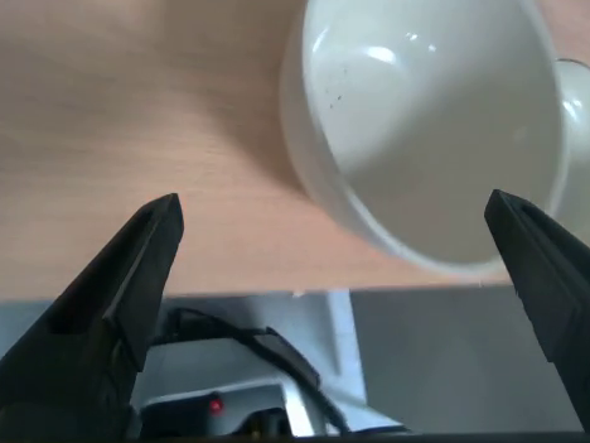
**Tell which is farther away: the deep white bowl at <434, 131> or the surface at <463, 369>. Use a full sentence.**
Of the deep white bowl at <434, 131> and the surface at <463, 369>, the camera is farther from the surface at <463, 369>.

